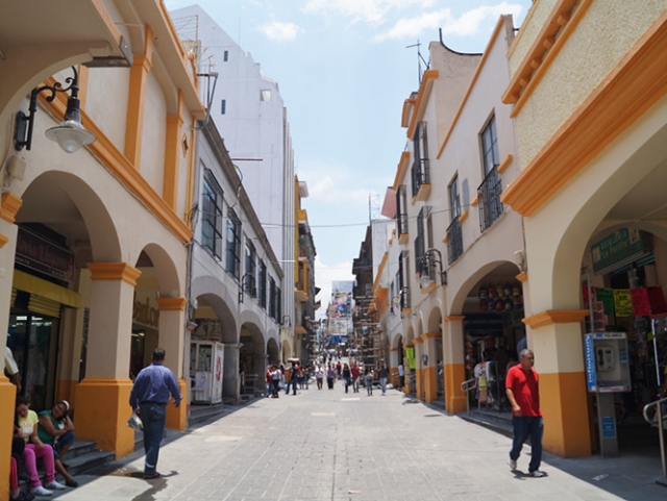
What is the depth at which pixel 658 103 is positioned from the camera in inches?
247

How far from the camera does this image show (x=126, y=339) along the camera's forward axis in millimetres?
9914

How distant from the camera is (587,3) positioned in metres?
7.82

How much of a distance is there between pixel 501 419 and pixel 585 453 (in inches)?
170

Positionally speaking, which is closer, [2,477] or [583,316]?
[2,477]

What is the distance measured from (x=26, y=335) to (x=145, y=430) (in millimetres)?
4792

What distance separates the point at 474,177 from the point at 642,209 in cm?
487

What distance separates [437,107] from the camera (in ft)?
59.2

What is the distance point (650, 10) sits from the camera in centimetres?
636

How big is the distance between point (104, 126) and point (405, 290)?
17.6m

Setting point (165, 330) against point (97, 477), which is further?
point (165, 330)

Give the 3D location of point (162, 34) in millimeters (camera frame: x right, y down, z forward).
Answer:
(-3082, -3878, 10938)

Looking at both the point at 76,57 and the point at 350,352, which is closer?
the point at 76,57

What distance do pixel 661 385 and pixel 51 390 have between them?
11.0 metres

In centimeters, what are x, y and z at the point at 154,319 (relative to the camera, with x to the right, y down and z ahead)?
(-517, 199, 1759)

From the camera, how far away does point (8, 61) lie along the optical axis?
5926 millimetres

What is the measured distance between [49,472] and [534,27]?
9346 mm

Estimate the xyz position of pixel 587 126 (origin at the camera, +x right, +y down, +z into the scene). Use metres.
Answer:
(3.16, -1.54, 7.57)

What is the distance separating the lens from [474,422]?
14.0m

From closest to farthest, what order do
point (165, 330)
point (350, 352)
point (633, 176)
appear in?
point (633, 176) → point (165, 330) → point (350, 352)

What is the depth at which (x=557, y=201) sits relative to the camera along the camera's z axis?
8.95 metres

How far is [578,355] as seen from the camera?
9000 mm

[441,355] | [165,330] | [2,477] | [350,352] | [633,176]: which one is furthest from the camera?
[350,352]
